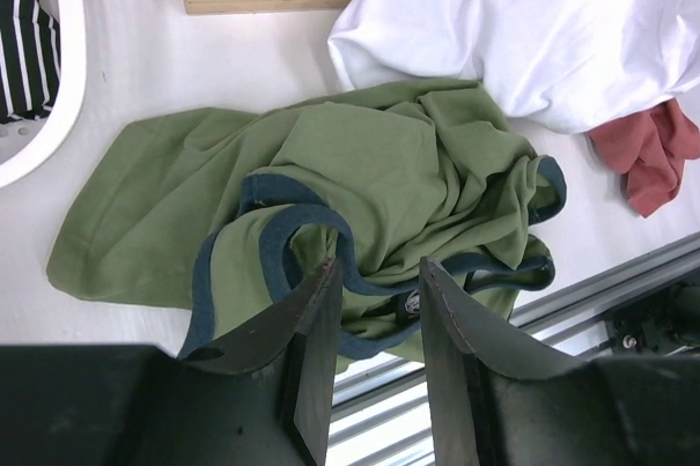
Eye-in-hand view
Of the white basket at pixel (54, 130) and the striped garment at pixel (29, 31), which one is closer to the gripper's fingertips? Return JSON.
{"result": "white basket"}
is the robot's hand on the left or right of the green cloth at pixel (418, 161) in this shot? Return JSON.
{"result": "left"}
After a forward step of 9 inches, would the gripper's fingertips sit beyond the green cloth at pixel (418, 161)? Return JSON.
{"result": true}
